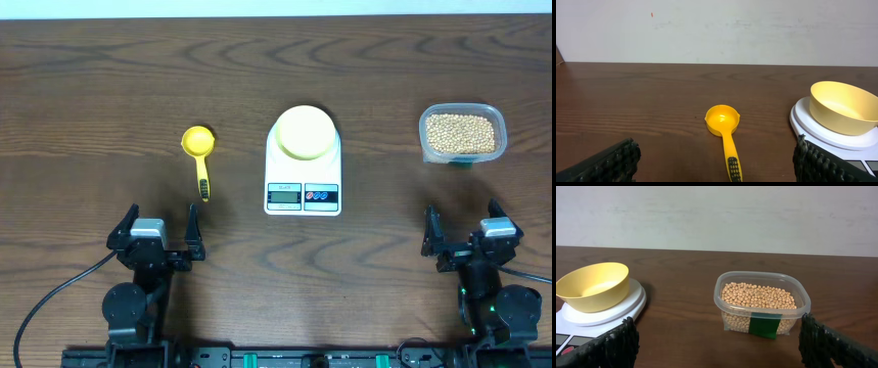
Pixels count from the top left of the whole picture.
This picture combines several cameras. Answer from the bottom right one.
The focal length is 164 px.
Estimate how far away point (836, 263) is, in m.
0.52
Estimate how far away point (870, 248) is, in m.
0.55
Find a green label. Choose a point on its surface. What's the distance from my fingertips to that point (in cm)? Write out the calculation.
Where the fingertips would meet: at (715, 336), depth ≈ 9.5 cm
Green label: at (764, 326), depth ≈ 27.1 cm
Ahead = object depth - fingertip depth = 27.1 - 9.5 = 17.6 cm
Right of the fingertips ≈ 8.2 cm
Down from the fingertips ≈ 4.8 cm
Distance = √(ahead² + right² + down²) = √(17.6² + 8.2² + 4.8²) = 20.0 cm
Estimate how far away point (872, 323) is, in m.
0.31
